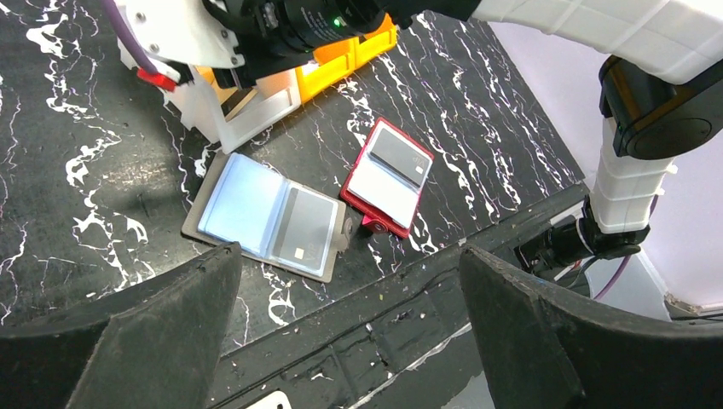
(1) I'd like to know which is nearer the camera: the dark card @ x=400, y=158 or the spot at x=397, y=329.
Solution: The spot at x=397, y=329.
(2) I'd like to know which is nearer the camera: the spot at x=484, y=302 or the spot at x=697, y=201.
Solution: The spot at x=484, y=302.
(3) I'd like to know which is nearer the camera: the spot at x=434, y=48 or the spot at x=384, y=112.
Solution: The spot at x=384, y=112.
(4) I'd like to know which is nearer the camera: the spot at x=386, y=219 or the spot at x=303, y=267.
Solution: The spot at x=303, y=267.
